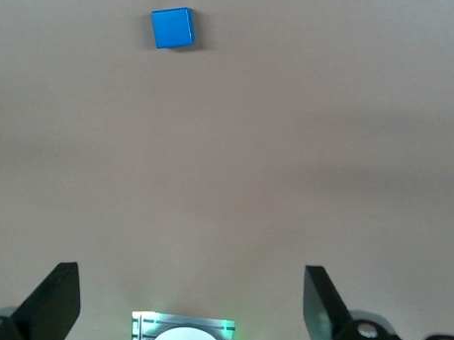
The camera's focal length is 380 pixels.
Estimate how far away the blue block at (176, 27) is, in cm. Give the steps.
Physical size ≈ 5.4 cm
Endpoints: (153, 30), (192, 25)
Size in pixels = √((192 - 153)² + (30 - 25)²) = 39 px
Distance = focal length × physical size / size in pixels = 380 × 5.4 / 39 = 52.6 cm
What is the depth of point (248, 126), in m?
0.61
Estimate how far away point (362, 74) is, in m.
0.58
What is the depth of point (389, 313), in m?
0.71
